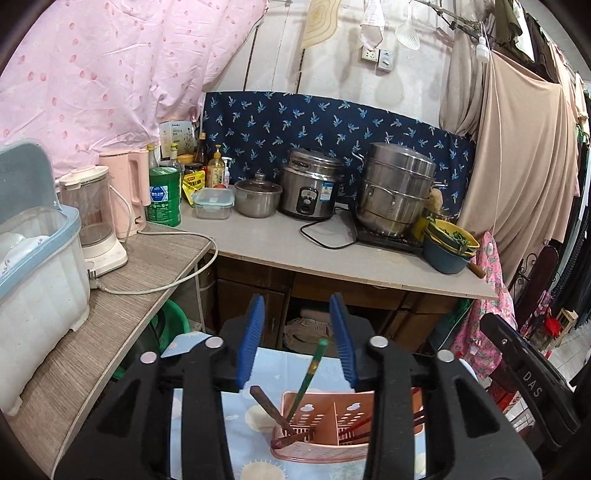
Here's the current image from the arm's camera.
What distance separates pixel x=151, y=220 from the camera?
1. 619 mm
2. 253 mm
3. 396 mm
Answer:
1.
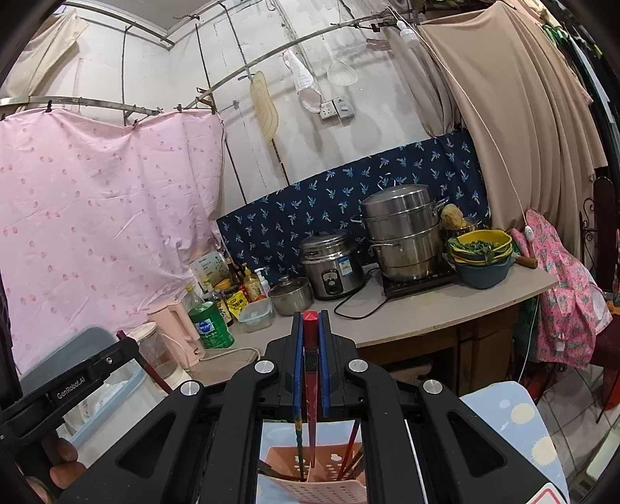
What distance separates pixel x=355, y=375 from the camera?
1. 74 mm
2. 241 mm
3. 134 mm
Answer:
1.
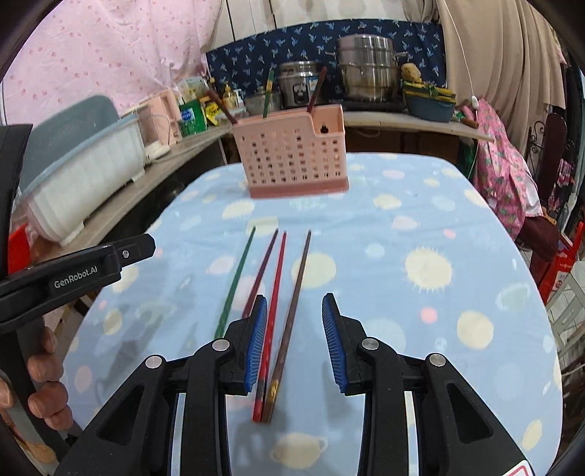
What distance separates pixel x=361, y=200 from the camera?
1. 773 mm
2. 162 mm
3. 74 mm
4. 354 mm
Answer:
4.
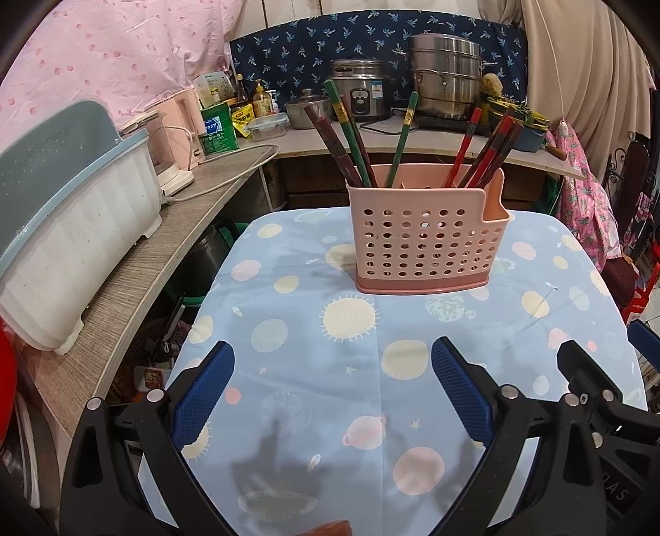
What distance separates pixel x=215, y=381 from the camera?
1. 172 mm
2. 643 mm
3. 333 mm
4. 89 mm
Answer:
4.
